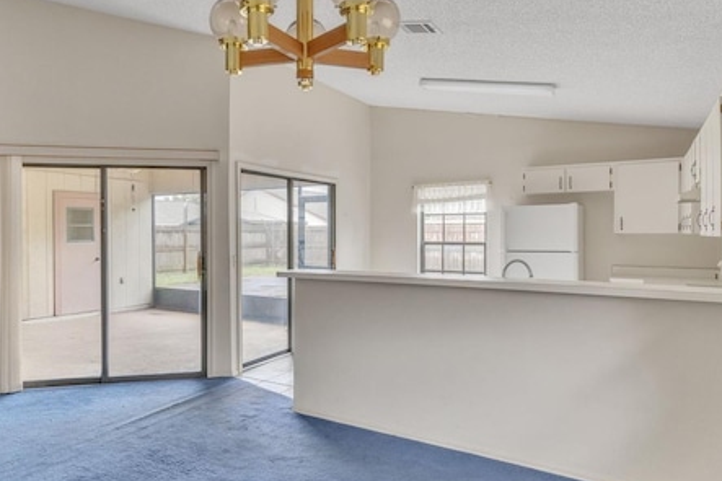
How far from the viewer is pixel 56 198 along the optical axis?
4.45 meters

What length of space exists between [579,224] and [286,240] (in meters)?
3.05

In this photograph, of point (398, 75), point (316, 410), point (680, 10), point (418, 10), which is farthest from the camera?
point (398, 75)

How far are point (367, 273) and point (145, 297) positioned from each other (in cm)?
242

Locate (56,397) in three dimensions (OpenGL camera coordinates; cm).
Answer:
(-249, -128, -401)

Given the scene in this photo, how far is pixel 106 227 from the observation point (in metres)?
4.39

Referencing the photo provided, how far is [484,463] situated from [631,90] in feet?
9.86

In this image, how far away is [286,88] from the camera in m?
5.19

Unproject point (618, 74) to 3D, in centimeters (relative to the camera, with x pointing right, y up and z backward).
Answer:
(179, 117, -380)

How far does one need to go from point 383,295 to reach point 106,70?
3.08 meters

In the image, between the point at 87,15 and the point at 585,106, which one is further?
the point at 585,106

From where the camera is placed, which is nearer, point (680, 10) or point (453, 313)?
point (680, 10)

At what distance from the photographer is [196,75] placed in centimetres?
446

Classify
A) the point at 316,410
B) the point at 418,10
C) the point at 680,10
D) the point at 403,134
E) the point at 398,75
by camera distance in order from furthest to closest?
the point at 403,134
the point at 398,75
the point at 316,410
the point at 418,10
the point at 680,10

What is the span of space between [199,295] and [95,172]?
1439mm

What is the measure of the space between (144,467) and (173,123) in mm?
2833

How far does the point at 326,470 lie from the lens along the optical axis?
2916 millimetres

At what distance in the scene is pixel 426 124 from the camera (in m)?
6.59

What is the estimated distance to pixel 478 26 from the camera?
10.7ft

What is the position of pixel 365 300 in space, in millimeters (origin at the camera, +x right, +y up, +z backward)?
(23, -407, -3519)

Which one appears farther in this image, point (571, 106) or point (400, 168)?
point (400, 168)

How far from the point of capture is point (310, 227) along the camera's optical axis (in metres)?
5.82

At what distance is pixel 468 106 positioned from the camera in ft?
19.4
